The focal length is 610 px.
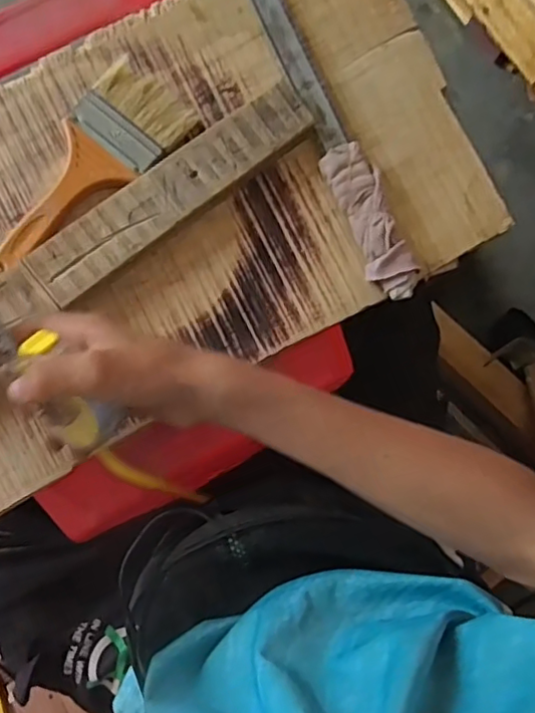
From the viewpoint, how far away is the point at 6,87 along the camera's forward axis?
1.513 feet

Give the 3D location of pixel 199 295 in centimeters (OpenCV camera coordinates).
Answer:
(-5.1, -4.1, 45.2)

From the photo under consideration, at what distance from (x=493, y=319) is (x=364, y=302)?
1.266 feet

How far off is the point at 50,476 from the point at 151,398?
13.5 centimetres

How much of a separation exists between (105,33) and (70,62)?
0.035 m

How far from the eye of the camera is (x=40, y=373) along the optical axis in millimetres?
308

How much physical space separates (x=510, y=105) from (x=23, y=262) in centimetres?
75.1

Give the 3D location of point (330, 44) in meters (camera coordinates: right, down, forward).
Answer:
(0.044, -0.229, 0.515)

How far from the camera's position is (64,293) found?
41.5 cm

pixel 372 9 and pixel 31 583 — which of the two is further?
pixel 372 9

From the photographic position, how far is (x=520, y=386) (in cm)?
70.8

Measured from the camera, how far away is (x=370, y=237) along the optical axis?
46.5 centimetres

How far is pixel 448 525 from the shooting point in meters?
0.336

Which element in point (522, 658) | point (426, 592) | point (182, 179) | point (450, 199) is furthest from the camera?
point (450, 199)

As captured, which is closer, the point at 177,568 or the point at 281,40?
the point at 177,568

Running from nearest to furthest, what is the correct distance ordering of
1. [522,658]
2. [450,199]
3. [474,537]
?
[522,658] < [474,537] < [450,199]

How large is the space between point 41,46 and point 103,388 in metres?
0.310

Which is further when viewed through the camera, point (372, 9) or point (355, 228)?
point (372, 9)

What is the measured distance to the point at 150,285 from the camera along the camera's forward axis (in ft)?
1.472

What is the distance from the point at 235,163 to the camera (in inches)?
18.04

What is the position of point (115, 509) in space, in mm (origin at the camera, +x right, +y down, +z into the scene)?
(-111, 112, 425)

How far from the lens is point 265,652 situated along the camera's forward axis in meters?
0.312

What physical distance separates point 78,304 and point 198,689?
262 mm
